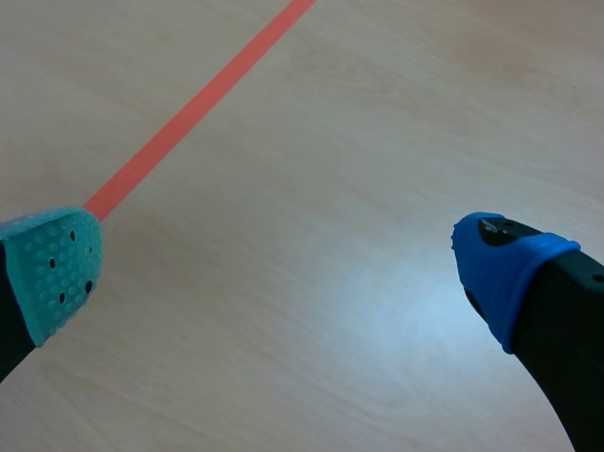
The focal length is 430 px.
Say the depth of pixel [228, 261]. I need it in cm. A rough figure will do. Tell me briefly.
Depth: 31 cm.
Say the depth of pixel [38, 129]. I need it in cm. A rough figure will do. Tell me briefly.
Depth: 35 cm.
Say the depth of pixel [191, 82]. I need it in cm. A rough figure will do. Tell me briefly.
Depth: 38 cm.
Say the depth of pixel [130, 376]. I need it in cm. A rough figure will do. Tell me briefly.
Depth: 27 cm.
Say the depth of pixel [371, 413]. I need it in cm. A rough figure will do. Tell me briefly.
Depth: 27 cm.
